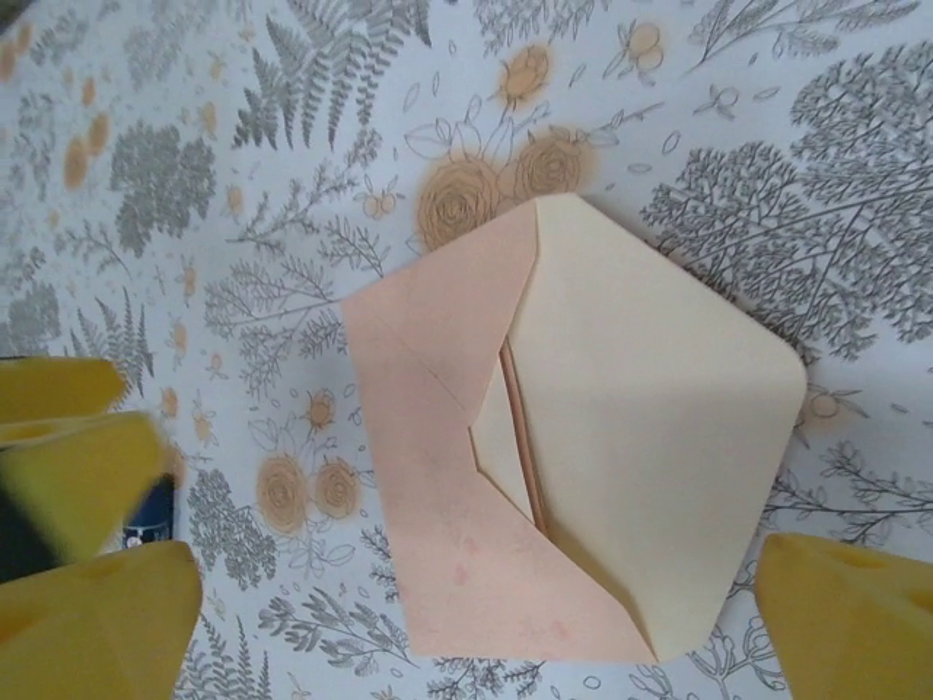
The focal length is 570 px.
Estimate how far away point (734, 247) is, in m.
0.174
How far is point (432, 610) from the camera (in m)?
0.236
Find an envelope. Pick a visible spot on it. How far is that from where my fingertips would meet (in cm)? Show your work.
Where the fingertips would meet: pixel (477, 566), depth ≈ 9.3 cm
Envelope: pixel (662, 400), depth ≈ 18.5 cm
Ahead = object depth - fingertip depth = 18.5 - 9.3 = 9.2 cm
Right of the fingertips ≈ 6.1 cm
Down from the fingertips ≈ -1.9 cm
Straight-line distance = √(ahead² + right² + down²) = √(9.2² + 6.1² + (-1.9)²) = 11.2 cm
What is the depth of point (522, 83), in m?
0.215
